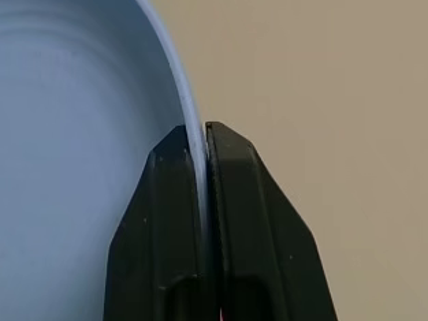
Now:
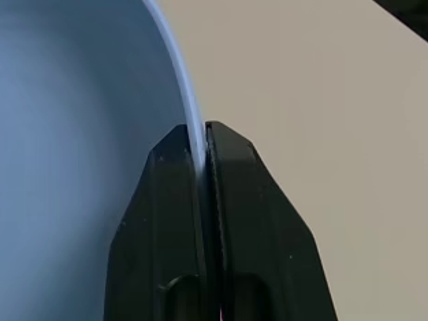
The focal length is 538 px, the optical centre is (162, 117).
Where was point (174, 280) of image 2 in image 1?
on the gripper
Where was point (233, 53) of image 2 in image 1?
out of view
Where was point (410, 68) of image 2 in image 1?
out of view
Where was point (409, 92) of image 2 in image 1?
out of view
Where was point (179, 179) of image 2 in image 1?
on the gripper
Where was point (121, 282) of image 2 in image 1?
on the gripper
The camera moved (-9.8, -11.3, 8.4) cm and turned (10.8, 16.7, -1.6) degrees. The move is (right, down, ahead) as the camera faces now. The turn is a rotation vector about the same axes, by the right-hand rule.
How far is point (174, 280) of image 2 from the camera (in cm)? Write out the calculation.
Match in image 1: it moves with the camera, so can't triangulate
Depth ≈ 8.2 cm
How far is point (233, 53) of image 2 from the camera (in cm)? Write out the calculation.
Match in image 1: out of view, so can't triangulate
Depth ≈ 29.0 cm
